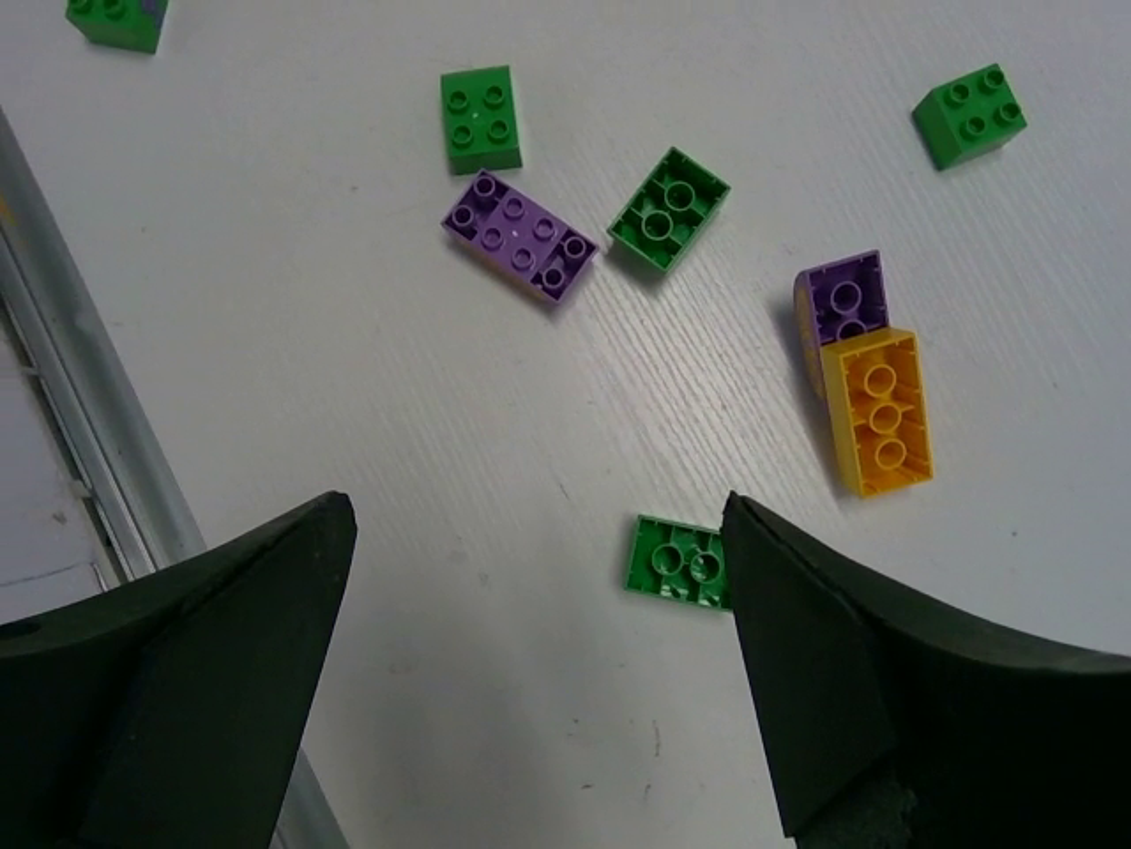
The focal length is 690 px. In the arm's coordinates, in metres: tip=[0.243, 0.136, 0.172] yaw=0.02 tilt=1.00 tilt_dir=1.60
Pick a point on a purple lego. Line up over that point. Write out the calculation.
Purple lego: at (527, 243)
Going straight down, the gripper lands at: (555, 512)
Offset right in the image ≈ -0.013 m
Offset up in the image ≈ 0.116 m
Image right, in the arm's axes = (cos(yaw), sin(yaw)) = (cos(0.02), sin(0.02)) = (1.000, 0.020)
Image up, in the arm's axes = (-sin(yaw), cos(yaw)) = (-0.020, 1.000)
Move = offset right × image right + offset up × image up = -0.013 × (1.000, 0.020) + 0.116 × (-0.020, 1.000) = (-0.015, 0.116) m
Target = tip + move = (0.243, 0.136) + (-0.015, 0.116) = (0.228, 0.252) m
Length of the move = √((-0.015)² + 0.116²) = 0.117 m
Lined up to begin with (within 0.02 m)? 0.117 ≥ 0.02, so no
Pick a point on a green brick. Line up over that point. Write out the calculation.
Green brick: at (478, 98)
Going straight down, the gripper lands at: (555, 512)
Offset right in the image ≈ -0.036 m
Offset up in the image ≈ 0.183 m
Image right, in the arm's axes = (cos(yaw), sin(yaw)) = (cos(0.02), sin(0.02)) = (1.000, 0.020)
Image up, in the arm's axes = (-sin(yaw), cos(yaw)) = (-0.020, 1.000)
Move = offset right × image right + offset up × image up = -0.036 × (1.000, 0.020) + 0.183 × (-0.020, 1.000) = (-0.040, 0.182) m
Target = tip + move = (0.243, 0.136) + (-0.040, 0.182) = (0.203, 0.318) m
Length of the move = √((-0.040)² + 0.182²) = 0.186 m
Lined up to begin with (within 0.02 m)? 0.186 ≥ 0.02, so no
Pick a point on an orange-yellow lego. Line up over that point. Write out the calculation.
Orange-yellow lego: at (873, 381)
Going straight down, the gripper lands at: (555, 512)
Offset right in the image ≈ 0.131 m
Offset up in the image ≈ 0.055 m
Image right, in the arm's axes = (cos(yaw), sin(yaw)) = (cos(0.02), sin(0.02)) = (1.000, 0.020)
Image up, in the arm's axes = (-sin(yaw), cos(yaw)) = (-0.020, 1.000)
Move = offset right × image right + offset up × image up = 0.131 × (1.000, 0.020) + 0.055 × (-0.020, 1.000) = (0.130, 0.058) m
Target = tip + move = (0.243, 0.136) + (0.130, 0.058) = (0.373, 0.194) m
Length of the move = √(0.130² + 0.058²) = 0.142 m
Lined up to begin with (within 0.02 m)? 0.142 ≥ 0.02, so no
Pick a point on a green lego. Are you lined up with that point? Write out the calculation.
Green lego: at (967, 115)
Going straight down, the gripper lands at: (555, 512)
Offset right in the image ≈ 0.179 m
Offset up in the image ≈ 0.174 m
Image right, in the arm's axes = (cos(yaw), sin(yaw)) = (cos(0.02), sin(0.02)) = (1.000, 0.020)
Image up, in the arm's axes = (-sin(yaw), cos(yaw)) = (-0.020, 1.000)
Move = offset right × image right + offset up × image up = 0.179 × (1.000, 0.020) + 0.174 × (-0.020, 1.000) = (0.176, 0.178) m
Target = tip + move = (0.243, 0.136) + (0.176, 0.178) = (0.419, 0.314) m
Length of the move = √(0.176² + 0.178²) = 0.250 m
Lined up (within 0.02 m)? 0.250 ≥ 0.02, so no
